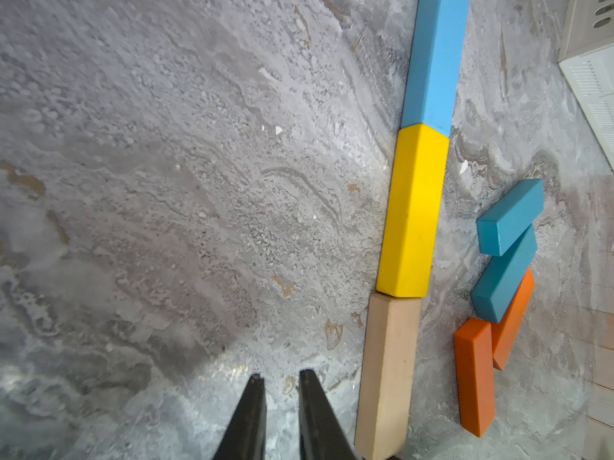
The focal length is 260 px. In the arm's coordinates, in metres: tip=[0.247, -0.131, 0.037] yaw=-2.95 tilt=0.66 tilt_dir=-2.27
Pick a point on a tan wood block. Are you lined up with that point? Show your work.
Tan wood block: at (389, 374)
Where the gripper would land if lowered vertically: (255, 351)
Error right in the picture ≈ 0.073 m
Error up in the picture ≈ -0.025 m
Picture right, in the arm's axes = (cos(yaw), sin(yaw)) = (cos(-2.95), sin(-2.95)) = (-0.982, -0.190)
Picture up, in the arm's axes = (-sin(yaw), cos(yaw)) = (0.190, -0.982)
Move = error right × picture right + error up × picture up = 0.073 × (-0.982, -0.190) + (-0.025) × (0.190, -0.982) = (-0.076, 0.011) m
Goal = tip + move = (0.247, -0.131) + (-0.076, 0.011) = (0.171, -0.120) m
Distance to move = √((-0.076)² + 0.011²) = 0.077 m
Lined up (within 0.02 m)? 0.077 ≥ 0.02, so no
